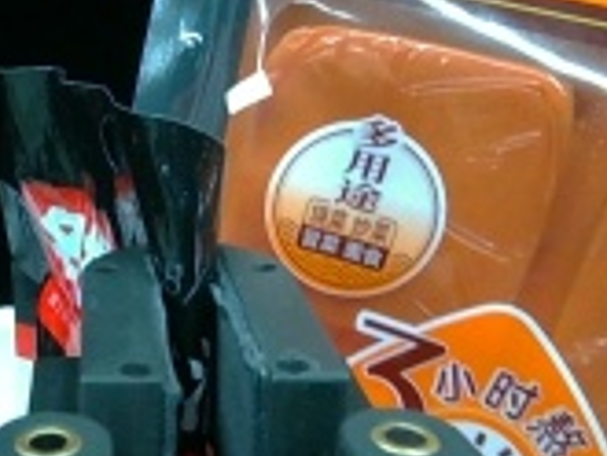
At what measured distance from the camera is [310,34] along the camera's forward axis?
168 millimetres

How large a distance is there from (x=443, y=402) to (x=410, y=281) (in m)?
0.025

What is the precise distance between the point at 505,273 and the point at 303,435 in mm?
93

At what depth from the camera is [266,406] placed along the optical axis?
0.078 metres

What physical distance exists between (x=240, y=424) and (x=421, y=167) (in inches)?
3.65

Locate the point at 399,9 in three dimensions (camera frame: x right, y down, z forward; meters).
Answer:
(0.017, -0.042, 0.164)

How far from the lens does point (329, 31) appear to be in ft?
0.548

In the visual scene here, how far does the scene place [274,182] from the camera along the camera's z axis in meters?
0.170

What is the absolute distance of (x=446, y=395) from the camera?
169 mm

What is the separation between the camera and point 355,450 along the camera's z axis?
7.2cm

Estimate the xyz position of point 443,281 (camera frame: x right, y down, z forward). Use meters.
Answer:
(0.026, 0.011, 0.166)

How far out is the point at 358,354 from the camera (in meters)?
0.171

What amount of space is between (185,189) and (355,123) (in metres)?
0.071

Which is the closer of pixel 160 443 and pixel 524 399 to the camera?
pixel 160 443

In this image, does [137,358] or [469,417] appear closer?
[137,358]

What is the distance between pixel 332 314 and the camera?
0.172m

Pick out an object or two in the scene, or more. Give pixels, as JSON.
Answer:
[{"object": "black-red sachet", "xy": [108, 207]}]

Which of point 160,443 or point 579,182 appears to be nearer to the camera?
point 160,443
